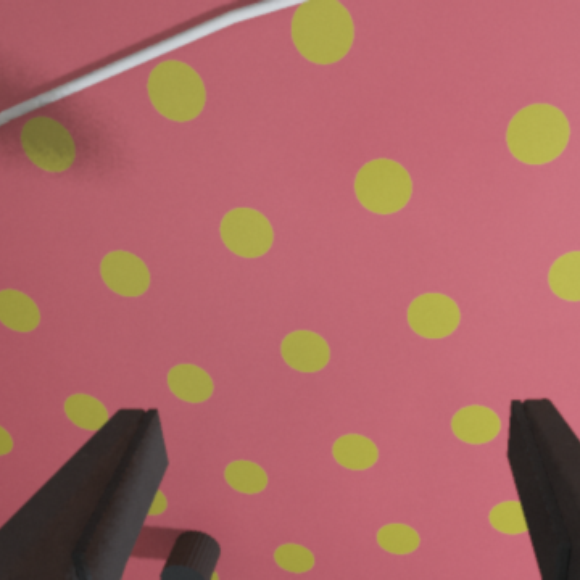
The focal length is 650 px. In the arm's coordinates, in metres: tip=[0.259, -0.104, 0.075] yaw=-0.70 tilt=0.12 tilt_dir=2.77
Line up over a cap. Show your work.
Cap: pixel (192, 558)
Going straight down, the gripper lands at: (377, 259)
Offset right in the picture ≈ -0.075 m
Offset up in the picture ≈ -0.124 m
Picture right, in the arm's axes = (cos(yaw), sin(yaw)) = (cos(-0.70), sin(-0.70)) = (0.765, -0.644)
Picture up, in the arm's axes = (-sin(yaw), cos(yaw)) = (0.644, 0.765)
Move = offset right · picture right + offset up · picture up = -0.075 · (0.765, -0.644) + (-0.124) · (0.644, 0.765) = (-0.137, -0.047) m
Goal = tip + move = (0.259, -0.104) + (-0.137, -0.047) = (0.122, -0.151) m
Length of the move = √((-0.137)² + (-0.047)²) = 0.145 m
Lined up to begin with (within 0.02 m)? 0.145 ≥ 0.02, so no
